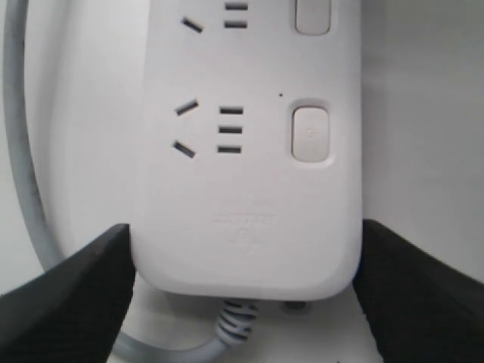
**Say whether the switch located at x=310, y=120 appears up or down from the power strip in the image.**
up

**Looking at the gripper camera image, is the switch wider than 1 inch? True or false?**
false

